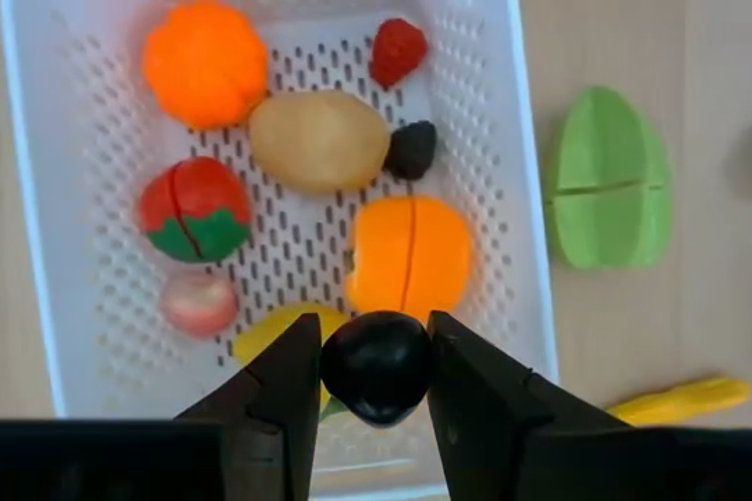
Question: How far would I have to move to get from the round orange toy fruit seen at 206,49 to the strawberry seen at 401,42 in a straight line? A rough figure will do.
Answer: 8 cm.

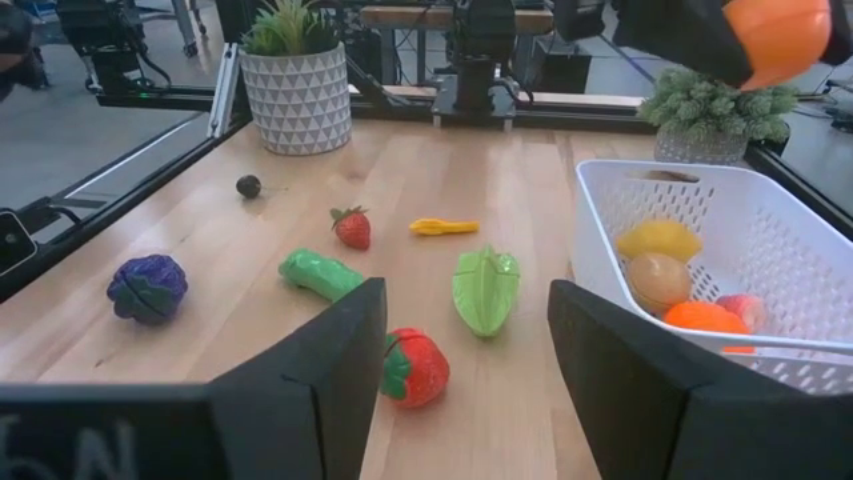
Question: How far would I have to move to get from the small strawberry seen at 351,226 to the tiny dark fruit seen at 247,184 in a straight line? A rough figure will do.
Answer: 16 cm.

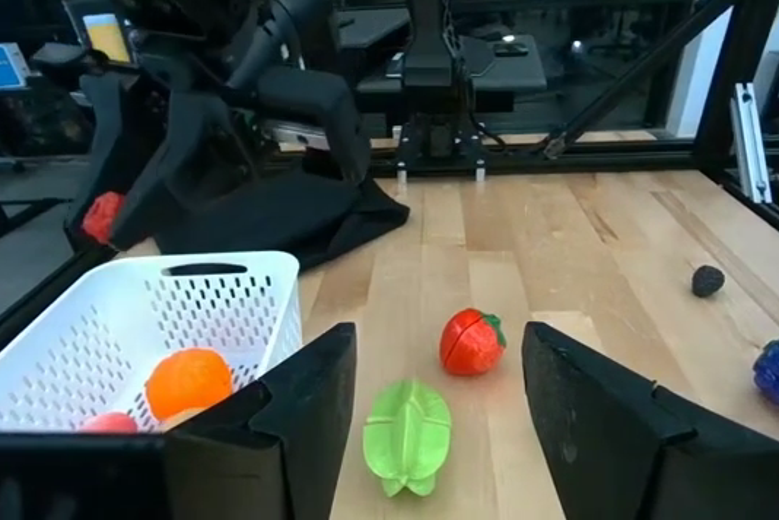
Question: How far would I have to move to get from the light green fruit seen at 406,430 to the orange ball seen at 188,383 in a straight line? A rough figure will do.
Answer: 14 cm.

